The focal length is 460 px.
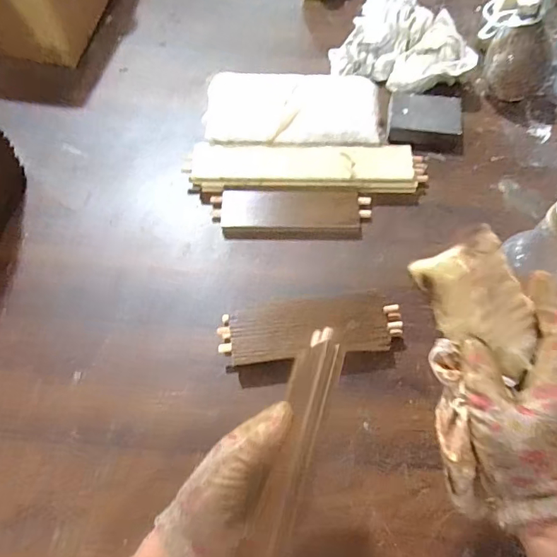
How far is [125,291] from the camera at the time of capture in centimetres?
57.0

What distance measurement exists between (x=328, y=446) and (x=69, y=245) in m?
0.403

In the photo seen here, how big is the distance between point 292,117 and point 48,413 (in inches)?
18.02

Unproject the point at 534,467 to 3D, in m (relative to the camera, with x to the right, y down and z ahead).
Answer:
(0.164, 0.121, 0.280)

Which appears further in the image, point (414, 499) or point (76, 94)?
point (76, 94)

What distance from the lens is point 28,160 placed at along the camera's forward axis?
2.125 ft

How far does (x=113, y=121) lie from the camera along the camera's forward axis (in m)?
0.686

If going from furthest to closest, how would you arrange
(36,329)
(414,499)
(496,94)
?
(496,94) > (36,329) > (414,499)

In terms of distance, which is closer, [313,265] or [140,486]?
[140,486]

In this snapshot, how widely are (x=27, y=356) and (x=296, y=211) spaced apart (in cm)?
35.7

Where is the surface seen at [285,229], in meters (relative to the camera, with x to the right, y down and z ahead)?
(0.010, -0.061, 0.595)

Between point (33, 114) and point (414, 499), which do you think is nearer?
point (414, 499)

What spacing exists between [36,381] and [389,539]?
1.350 feet

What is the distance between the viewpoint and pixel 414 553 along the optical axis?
0.433 m

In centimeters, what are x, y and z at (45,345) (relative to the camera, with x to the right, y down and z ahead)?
(-26.4, 7.8, 53.6)

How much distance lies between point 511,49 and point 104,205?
0.587 meters

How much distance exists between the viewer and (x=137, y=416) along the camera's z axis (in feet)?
1.624

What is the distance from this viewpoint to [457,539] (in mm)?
433

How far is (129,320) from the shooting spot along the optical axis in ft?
1.803

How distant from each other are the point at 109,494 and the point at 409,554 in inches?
12.05

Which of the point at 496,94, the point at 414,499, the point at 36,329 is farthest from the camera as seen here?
the point at 496,94

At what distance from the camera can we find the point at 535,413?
278mm

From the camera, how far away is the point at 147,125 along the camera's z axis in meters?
0.682
